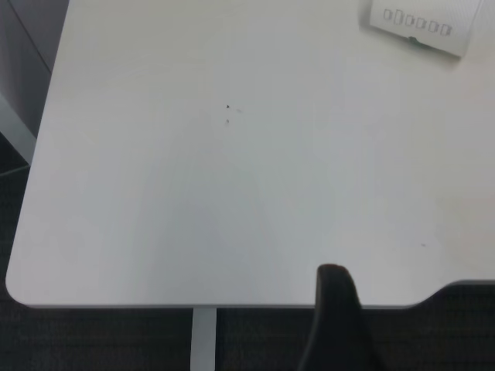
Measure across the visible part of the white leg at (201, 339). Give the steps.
Physical size ~ 6.3 cm
Edges: (191, 339), (215, 340)
Apparent size = sqrt((215 - 191)**2 + (340 - 339)**2) = 24 px
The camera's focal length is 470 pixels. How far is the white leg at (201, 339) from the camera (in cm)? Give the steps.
Depth = focal length * physical size / apparent size = 470 * 6.3 / 24 = 123.4 cm
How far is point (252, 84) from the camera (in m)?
0.584
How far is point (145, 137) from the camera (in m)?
0.555
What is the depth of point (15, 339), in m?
1.328
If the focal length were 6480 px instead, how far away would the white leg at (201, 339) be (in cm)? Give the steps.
Depth = focal length * physical size / apparent size = 6480 * 6.3 / 24 = 1701.0 cm
